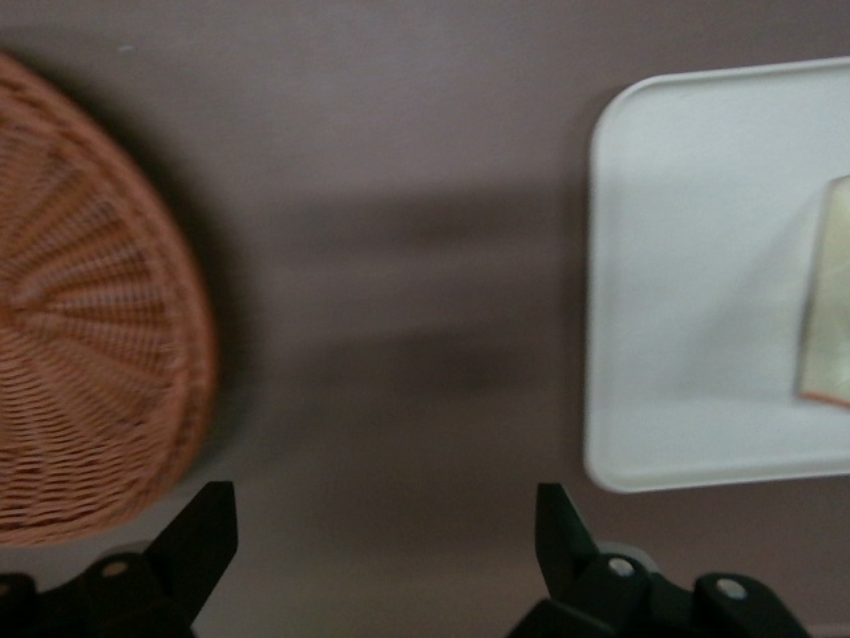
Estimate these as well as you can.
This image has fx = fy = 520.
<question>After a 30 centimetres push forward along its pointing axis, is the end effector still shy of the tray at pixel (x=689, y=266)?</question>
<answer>no</answer>
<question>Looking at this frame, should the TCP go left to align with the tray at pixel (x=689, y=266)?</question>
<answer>no</answer>
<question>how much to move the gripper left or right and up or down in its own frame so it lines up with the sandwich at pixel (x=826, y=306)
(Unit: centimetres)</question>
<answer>26.3 centimetres right / 3.8 centimetres up</answer>
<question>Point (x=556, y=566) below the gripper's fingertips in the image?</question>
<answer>yes</answer>
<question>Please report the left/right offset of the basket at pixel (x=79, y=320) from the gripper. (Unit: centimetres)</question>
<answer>19.8 centimetres left</answer>
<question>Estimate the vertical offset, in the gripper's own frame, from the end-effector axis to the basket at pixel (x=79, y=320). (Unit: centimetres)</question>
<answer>3.1 centimetres up</answer>
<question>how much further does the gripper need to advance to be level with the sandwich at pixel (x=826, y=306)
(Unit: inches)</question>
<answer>roughly 6.5 inches</answer>
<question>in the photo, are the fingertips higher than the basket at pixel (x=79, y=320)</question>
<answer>no</answer>
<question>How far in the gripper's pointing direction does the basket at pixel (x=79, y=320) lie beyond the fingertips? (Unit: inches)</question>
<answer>roughly 6.1 inches</answer>
